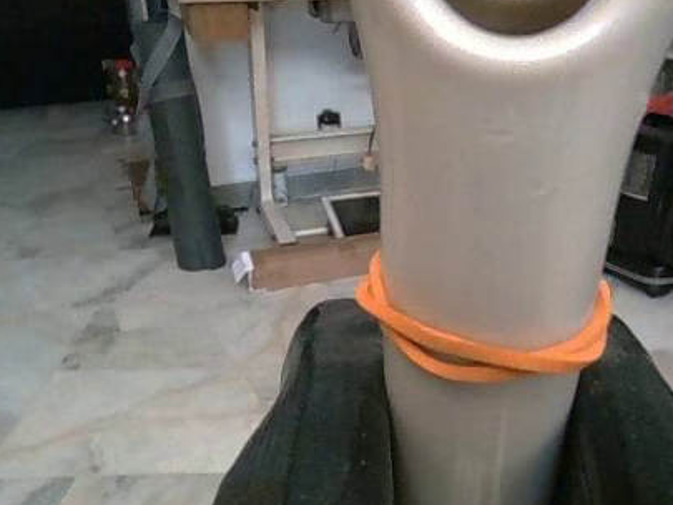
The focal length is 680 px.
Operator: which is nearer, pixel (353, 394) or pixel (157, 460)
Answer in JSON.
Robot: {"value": "pixel (353, 394)"}
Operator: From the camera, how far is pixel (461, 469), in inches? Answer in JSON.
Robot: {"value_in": 3}
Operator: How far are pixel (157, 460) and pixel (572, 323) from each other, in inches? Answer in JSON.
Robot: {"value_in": 48}
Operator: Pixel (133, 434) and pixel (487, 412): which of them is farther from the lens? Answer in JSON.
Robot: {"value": "pixel (133, 434)"}
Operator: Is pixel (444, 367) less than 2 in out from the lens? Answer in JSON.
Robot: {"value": false}
